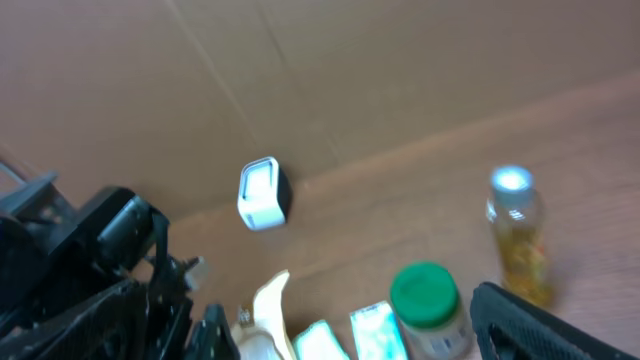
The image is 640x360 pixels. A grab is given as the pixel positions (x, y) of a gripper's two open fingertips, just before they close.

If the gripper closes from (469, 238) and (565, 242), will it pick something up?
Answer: No

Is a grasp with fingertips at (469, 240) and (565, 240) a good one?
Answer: No

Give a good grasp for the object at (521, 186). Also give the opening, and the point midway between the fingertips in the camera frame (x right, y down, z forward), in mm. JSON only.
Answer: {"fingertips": [[478, 209], [556, 202]], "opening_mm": 59, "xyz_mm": [173, 24, 281]}

